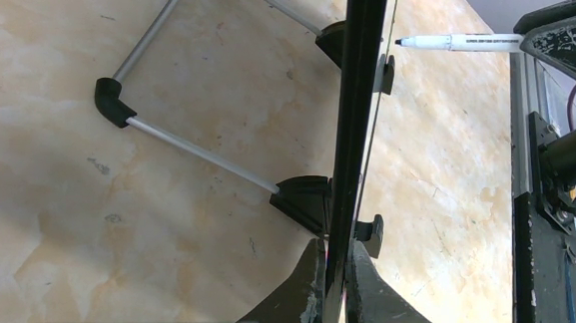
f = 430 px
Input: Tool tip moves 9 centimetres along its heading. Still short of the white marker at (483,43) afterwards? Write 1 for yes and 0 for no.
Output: 1
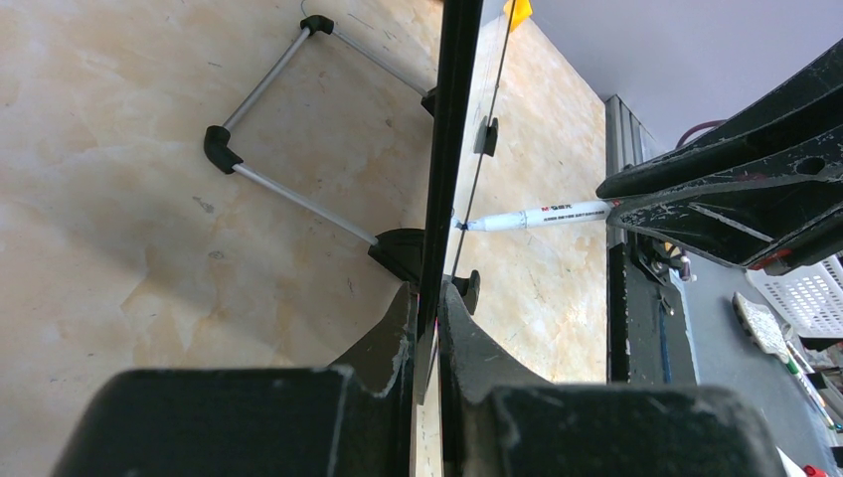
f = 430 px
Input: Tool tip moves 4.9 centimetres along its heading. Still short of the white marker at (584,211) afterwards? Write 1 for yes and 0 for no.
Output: 1
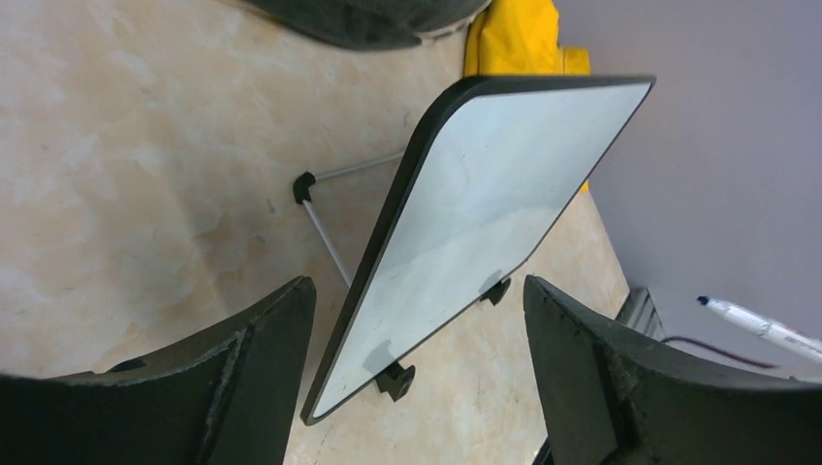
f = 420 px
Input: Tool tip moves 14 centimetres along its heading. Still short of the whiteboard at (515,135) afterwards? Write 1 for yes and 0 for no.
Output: 0
